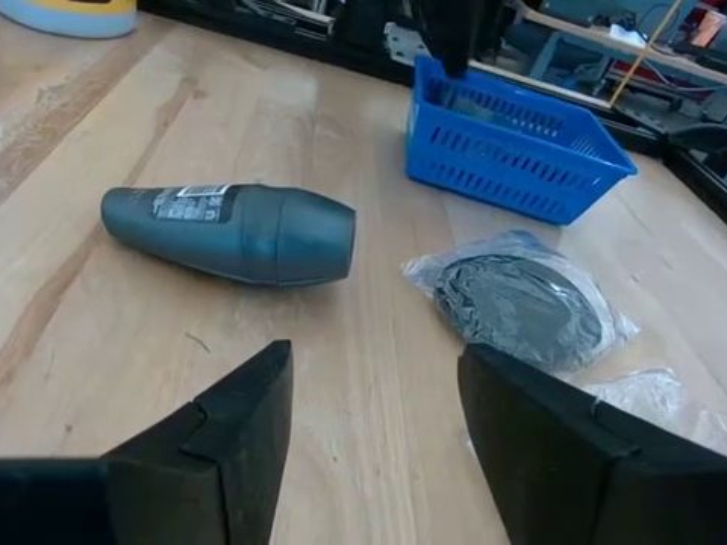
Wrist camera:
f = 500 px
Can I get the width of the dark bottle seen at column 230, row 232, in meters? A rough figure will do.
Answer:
0.04 meters
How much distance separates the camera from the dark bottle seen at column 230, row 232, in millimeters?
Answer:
196 millimeters
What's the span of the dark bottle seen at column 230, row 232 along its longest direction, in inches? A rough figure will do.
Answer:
4 inches
